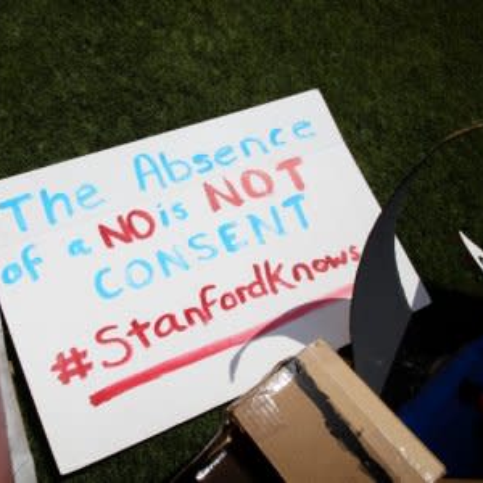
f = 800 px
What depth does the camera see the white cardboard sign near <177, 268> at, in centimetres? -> Around 143.5 centimetres
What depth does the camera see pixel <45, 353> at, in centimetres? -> Around 134.5 centimetres
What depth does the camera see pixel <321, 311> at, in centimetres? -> Around 148.4 centimetres
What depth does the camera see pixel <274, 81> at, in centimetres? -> Around 163.4 centimetres
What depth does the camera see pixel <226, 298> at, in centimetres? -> Around 144.0 centimetres
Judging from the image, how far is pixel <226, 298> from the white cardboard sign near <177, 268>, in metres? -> Around 0.104 metres
